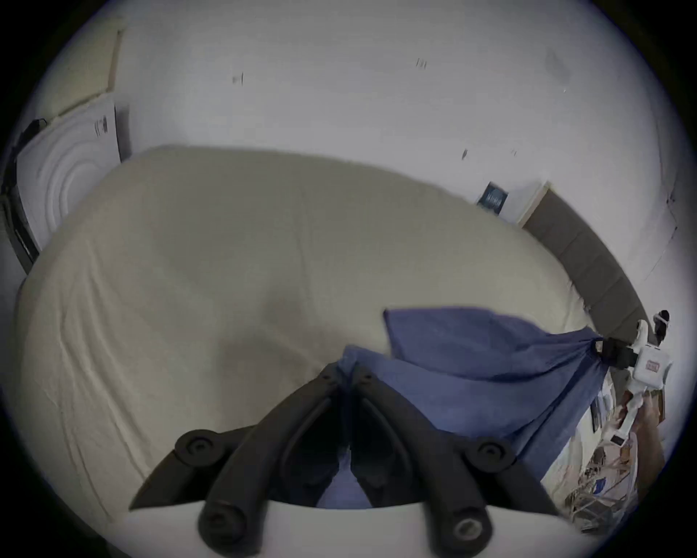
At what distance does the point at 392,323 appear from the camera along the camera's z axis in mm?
259

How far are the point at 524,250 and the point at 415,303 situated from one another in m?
0.73

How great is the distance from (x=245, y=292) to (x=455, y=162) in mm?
966

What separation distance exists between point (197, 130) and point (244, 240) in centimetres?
77.8

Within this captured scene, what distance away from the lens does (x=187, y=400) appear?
0.454ft

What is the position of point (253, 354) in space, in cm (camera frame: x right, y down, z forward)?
(-9.9, 7.8, 19.2)

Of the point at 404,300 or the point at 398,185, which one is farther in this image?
the point at 398,185

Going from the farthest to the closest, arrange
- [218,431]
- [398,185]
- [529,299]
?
[398,185] → [529,299] → [218,431]

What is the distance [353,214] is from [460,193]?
2.511ft

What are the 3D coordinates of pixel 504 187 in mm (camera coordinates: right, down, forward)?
(833, -493, 826)

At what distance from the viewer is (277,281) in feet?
0.85

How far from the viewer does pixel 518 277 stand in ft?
1.53

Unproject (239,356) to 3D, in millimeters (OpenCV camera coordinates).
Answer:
(-113, 80, 185)

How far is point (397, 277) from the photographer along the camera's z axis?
324 millimetres

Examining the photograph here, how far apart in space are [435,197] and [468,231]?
0.21 metres

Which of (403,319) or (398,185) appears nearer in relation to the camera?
(403,319)

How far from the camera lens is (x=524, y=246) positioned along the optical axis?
677 mm

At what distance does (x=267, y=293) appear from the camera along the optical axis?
242 millimetres

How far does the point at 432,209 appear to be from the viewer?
57.6 cm

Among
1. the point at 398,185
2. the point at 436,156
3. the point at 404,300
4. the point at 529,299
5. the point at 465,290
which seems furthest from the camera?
the point at 436,156

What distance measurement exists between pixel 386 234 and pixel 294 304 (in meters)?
0.24

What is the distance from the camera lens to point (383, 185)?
598 millimetres

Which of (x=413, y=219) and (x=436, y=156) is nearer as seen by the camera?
(x=413, y=219)
